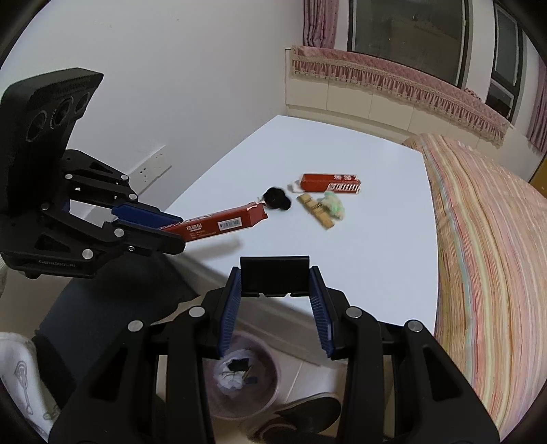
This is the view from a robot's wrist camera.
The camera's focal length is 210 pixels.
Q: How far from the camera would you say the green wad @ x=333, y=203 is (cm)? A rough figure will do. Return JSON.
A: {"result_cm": 24}
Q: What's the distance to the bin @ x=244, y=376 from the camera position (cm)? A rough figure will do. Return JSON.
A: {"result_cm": 48}
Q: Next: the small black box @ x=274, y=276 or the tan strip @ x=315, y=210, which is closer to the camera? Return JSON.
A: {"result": "small black box"}
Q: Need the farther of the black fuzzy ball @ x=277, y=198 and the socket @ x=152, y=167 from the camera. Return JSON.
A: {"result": "socket"}
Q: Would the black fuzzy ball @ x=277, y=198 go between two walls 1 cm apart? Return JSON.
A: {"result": false}
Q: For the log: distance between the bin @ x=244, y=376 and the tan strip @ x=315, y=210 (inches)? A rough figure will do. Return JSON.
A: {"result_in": 21}
